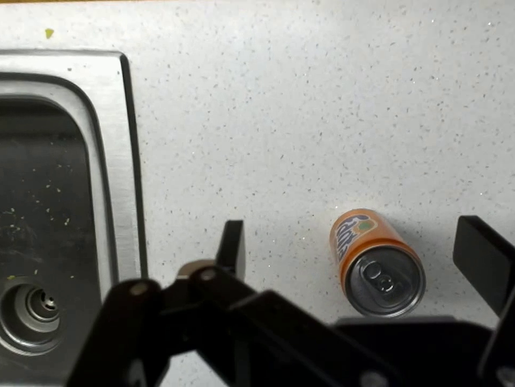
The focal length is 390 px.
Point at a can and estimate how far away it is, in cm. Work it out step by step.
Pixel: (381, 267)
Endpoints: (339, 275), (412, 249)
Apparent size = sqrt((412 - 339)**2 + (275 - 249)**2) = 77 px
Real size ~ 5.1 cm
Distance from the camera = focal length * real size / apparent size = 390 * 5.1 / 77 = 25.8 cm
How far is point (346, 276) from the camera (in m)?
0.26
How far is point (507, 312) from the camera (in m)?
0.09
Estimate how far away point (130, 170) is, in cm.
36.5
